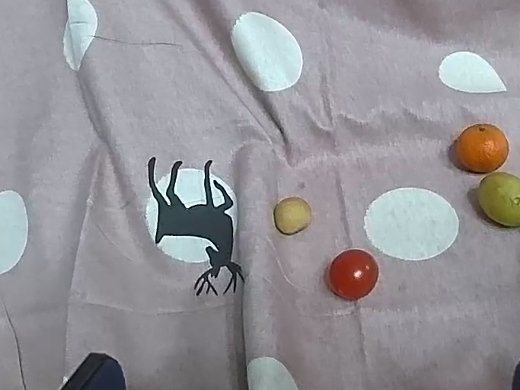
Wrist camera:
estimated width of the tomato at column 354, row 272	3.0 centimetres
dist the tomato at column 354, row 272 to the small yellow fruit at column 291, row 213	7.0 centimetres
